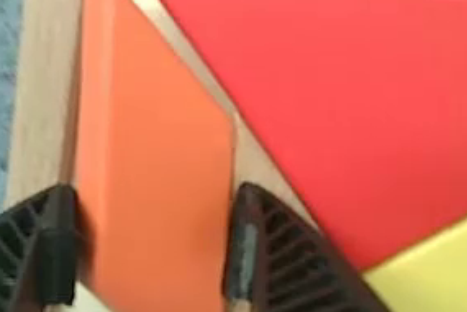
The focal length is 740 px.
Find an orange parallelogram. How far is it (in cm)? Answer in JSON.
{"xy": [149, 150], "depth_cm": 11.6}
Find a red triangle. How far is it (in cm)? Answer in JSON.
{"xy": [354, 84], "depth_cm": 11.8}
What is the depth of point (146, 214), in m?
0.117
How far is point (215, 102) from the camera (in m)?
0.124
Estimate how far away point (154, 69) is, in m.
0.117
